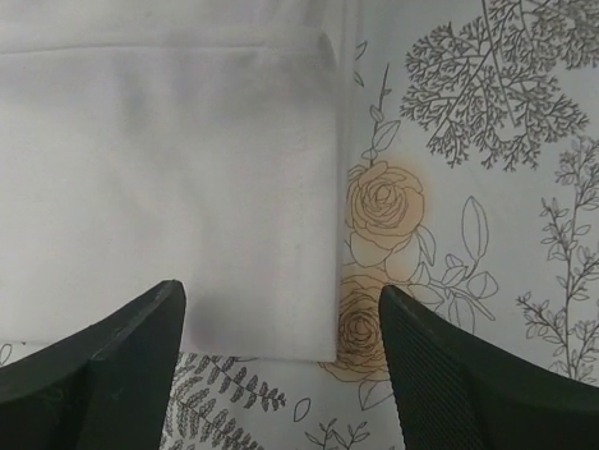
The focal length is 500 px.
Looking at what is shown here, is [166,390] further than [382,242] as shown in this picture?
No

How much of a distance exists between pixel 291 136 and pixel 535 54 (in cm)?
8.2

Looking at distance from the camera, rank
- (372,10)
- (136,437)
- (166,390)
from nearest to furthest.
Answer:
(136,437) → (166,390) → (372,10)

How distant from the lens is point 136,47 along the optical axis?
170 millimetres

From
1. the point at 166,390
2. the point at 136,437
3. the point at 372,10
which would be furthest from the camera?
the point at 372,10

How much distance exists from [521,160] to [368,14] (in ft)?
0.23

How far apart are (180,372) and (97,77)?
106 mm

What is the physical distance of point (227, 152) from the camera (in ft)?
0.55

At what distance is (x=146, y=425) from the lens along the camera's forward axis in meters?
0.11

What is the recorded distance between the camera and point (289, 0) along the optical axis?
166 millimetres

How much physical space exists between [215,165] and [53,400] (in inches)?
4.39

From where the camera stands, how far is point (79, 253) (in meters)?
0.17

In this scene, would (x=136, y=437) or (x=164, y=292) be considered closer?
(x=136, y=437)

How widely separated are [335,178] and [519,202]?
60 mm

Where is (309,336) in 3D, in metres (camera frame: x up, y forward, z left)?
(-0.038, 0.169, -0.003)

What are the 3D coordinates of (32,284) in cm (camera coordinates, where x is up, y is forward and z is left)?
(-2.1, 17.4, 9.5)

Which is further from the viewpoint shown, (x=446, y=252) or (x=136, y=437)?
(x=446, y=252)

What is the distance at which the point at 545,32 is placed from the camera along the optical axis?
16.2cm

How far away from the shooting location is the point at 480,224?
0.542 ft

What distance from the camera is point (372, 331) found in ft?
0.55

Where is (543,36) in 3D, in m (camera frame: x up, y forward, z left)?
(0.060, 0.162, -0.078)

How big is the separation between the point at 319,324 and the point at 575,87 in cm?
11.2

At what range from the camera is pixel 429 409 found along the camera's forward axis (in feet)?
0.32
